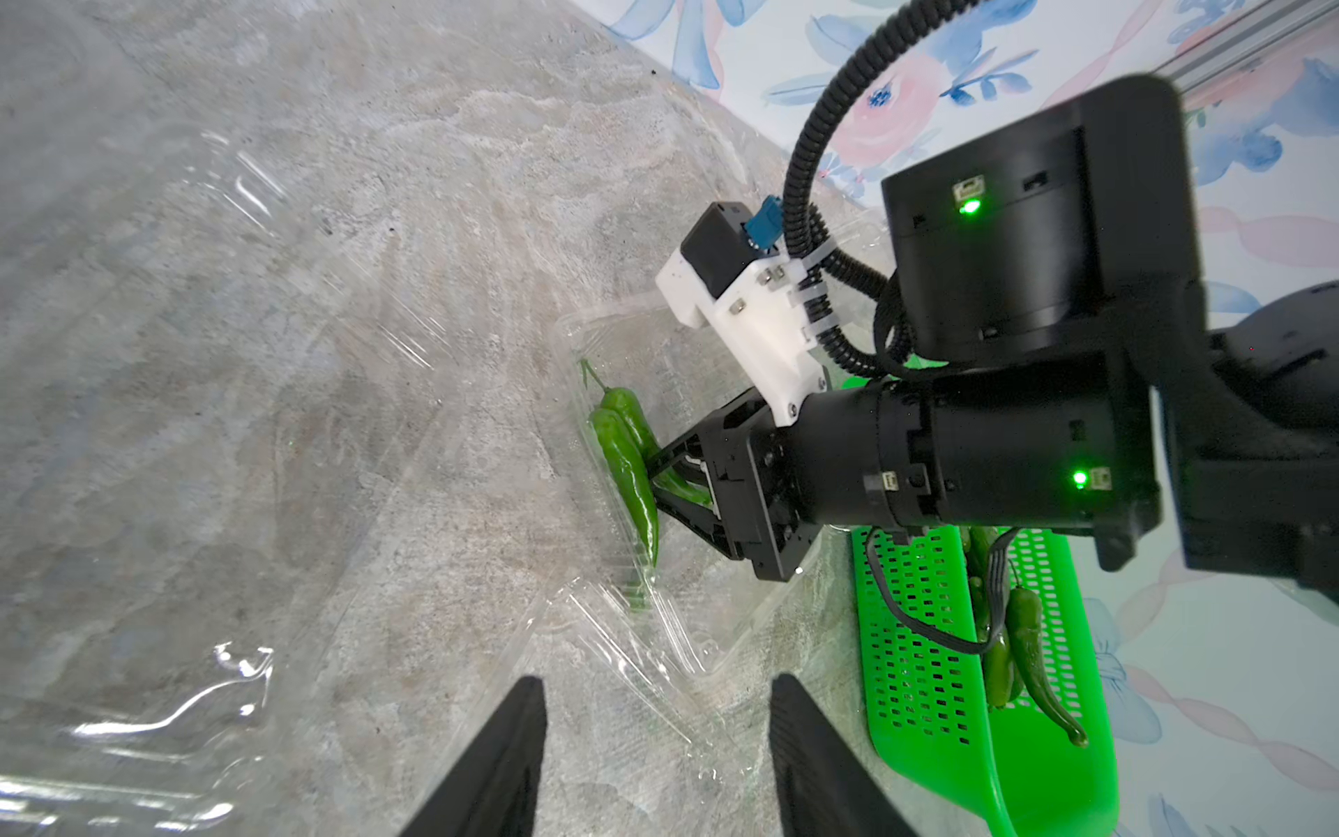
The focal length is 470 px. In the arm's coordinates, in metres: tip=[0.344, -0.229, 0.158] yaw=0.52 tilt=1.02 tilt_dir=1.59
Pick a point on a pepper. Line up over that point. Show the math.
Pepper: pixel (1025, 602)
Going straight down, the gripper lands at: (456, 656)
Offset right in the picture ≈ 0.394 m
Offset up in the picture ≈ 0.022 m
Picture right, in the arm's axes = (cos(yaw), sin(yaw)) = (cos(0.52), sin(0.52)) = (0.868, 0.497)
Picture up, in the arm's axes = (-sin(yaw), cos(yaw)) = (-0.497, 0.868)
Move = offset right × picture right + offset up × picture up = 0.394 × (0.868, 0.497) + 0.022 × (-0.497, 0.868) = (0.331, 0.215) m
New position = tip + move = (0.344, -0.229) + (0.331, 0.215) = (0.675, -0.014) m
Length of the move = √(0.331² + 0.215²) = 0.395 m
Lined up already (within 0.02 m)? 0.395 ≥ 0.02, so no
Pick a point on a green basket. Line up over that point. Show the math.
Green basket: pixel (918, 704)
Going straight down, the gripper lands at: (456, 656)
Offset right in the picture ≈ 0.293 m
Offset up in the picture ≈ -0.038 m
Picture right, in the arm's axes = (cos(yaw), sin(yaw)) = (cos(0.52), sin(0.52)) = (0.868, 0.497)
Picture up, in the arm's axes = (-sin(yaw), cos(yaw)) = (-0.497, 0.868)
Move = offset right × picture right + offset up × picture up = 0.293 × (0.868, 0.497) + (-0.038) × (-0.497, 0.868) = (0.273, 0.113) m
New position = tip + move = (0.344, -0.229) + (0.273, 0.113) = (0.617, -0.116) m
Length of the move = √(0.273² + 0.113²) = 0.295 m
Lined up already (within 0.02 m)? 0.295 ≥ 0.02, so no
